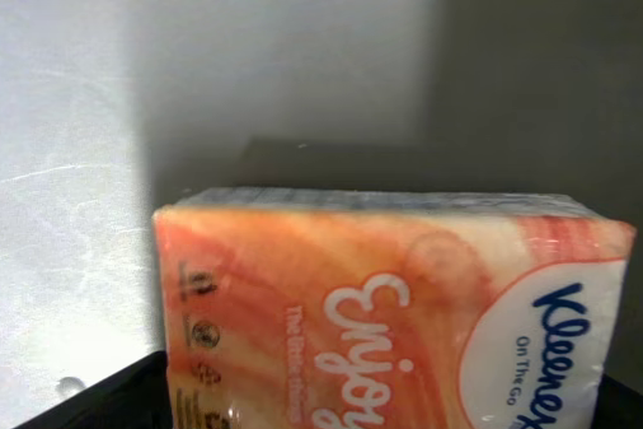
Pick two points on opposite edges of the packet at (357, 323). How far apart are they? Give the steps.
Physical span: about 7.3 cm
Endpoints: (165, 323), (613, 323)
Span in pixels = 613 - 165 = 448 px
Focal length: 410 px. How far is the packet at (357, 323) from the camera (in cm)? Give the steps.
Depth = focal length * physical span / span in pixels = 410 * 7.3 / 448 = 6.7 cm
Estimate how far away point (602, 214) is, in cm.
8.5
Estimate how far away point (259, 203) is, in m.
0.068
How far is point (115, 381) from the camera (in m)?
0.078
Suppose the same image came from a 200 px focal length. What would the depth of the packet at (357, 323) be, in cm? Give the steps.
Depth = focal length * physical span / span in pixels = 200 * 7.3 / 448 = 3.3 cm
